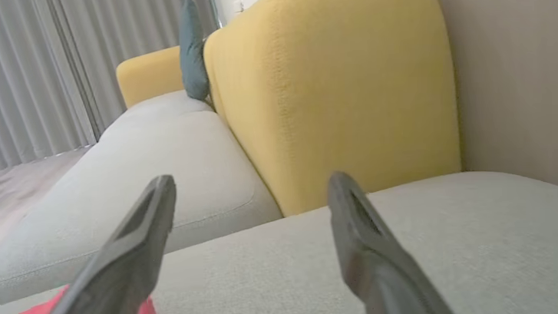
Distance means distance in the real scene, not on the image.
Between point <14, 80> and point <265, 83>, the distance is 143 in.
The offset in depth of point <55, 151> relative to point <236, 241> is 119 in.
The segment joining point <468, 14> and point <236, 241> has a length of 19 in.
The distance from the camera to point <556, 165> comes out to 20 in.
A straight line from point <290, 0> to point <556, 165> would be 17 in long.
The distance from the camera to point <265, 83> is 23 in.
Measured from the camera, point <290, 0> is 22 in away.
